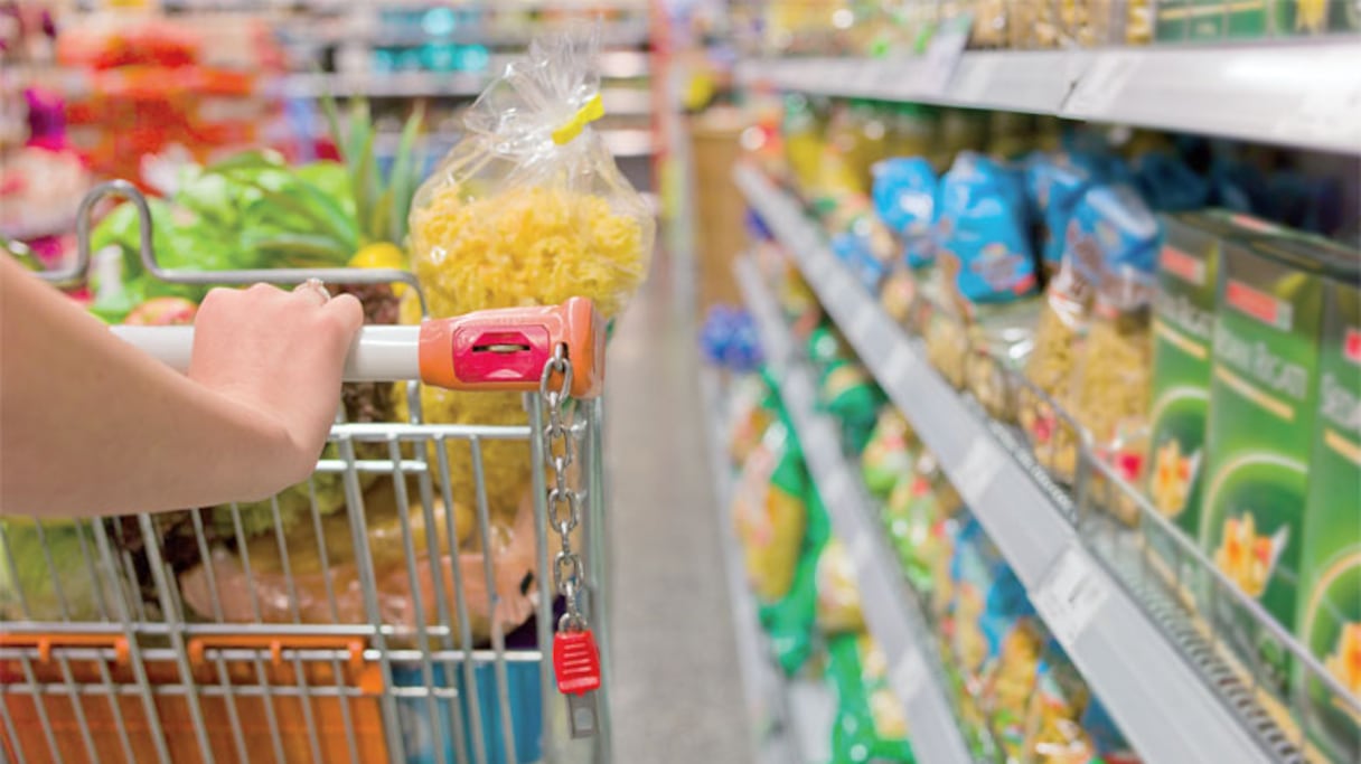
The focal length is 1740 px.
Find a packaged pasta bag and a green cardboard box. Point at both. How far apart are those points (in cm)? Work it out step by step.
Packaged pasta bag: pixel (522, 234), depth ≈ 108.7 cm
Green cardboard box: pixel (1260, 436), depth ≈ 110.4 cm
Offset in the image plane ≈ 48.6 cm
Depth offset = 110.4 − 108.7 = 1.7 cm
Total distance = √(offset in the image plane² + depth offset²) = √(48.6² + 1.7²) = 48.6 cm
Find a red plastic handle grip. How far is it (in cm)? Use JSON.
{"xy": [515, 348], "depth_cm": 95.4}
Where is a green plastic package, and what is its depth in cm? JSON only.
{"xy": [799, 595], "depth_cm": 233.5}
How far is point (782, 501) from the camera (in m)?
2.448
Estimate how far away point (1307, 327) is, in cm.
104.4
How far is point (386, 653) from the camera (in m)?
1.114
